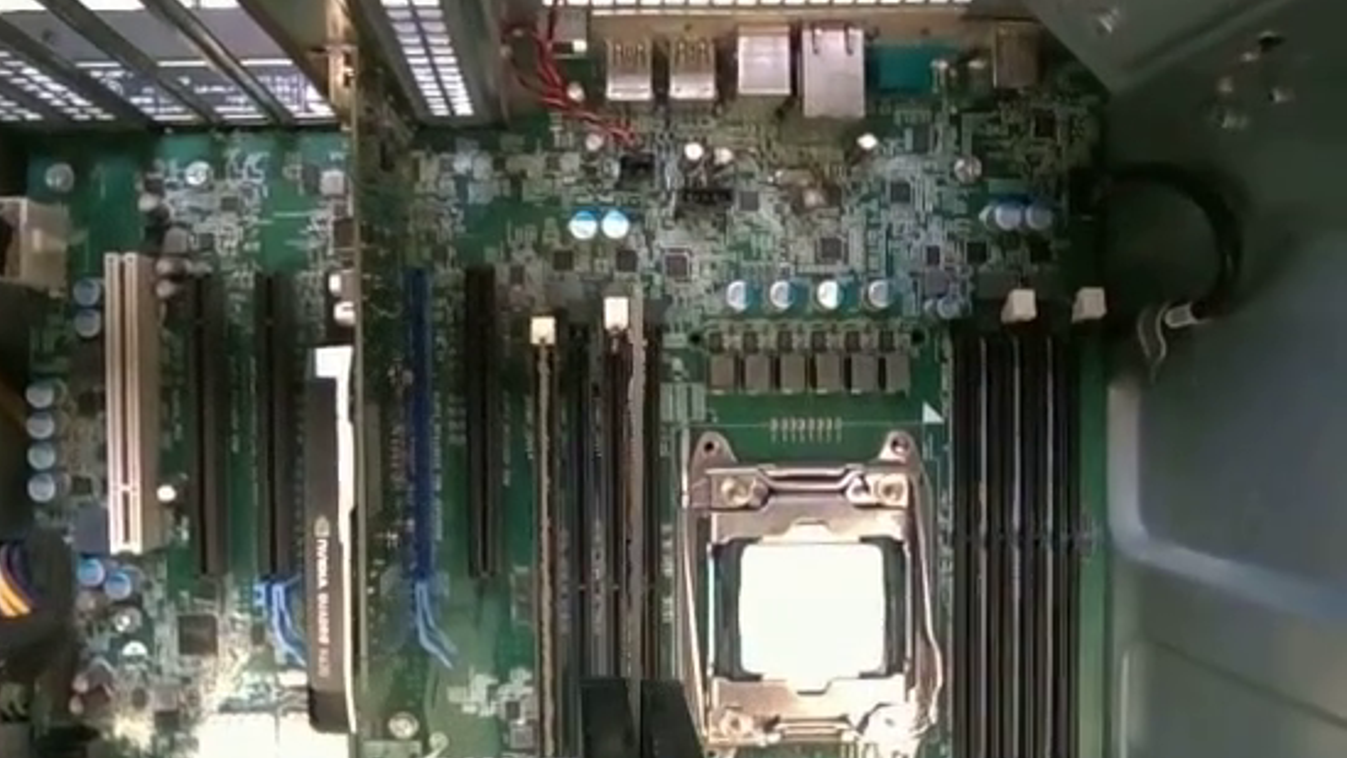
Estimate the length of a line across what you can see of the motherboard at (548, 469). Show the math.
True size: about 32.1 cm
Edges: (36, 519), (1103, 415)
Apparent size = sqrt((1103 - 36)^2 + (519 - 415)^2) = 1072 px
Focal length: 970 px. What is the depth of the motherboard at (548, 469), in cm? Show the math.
Distance = focal length * true size / apparent size = 970 * 32.1 / 1072 = 29.0 cm
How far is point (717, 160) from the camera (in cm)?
27.5
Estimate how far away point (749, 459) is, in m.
0.287
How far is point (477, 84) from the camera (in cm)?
24.6
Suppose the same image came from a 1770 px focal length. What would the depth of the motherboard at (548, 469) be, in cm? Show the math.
Distance = focal length * true size / apparent size = 1770 * 32.1 / 1072 = 53.0 cm
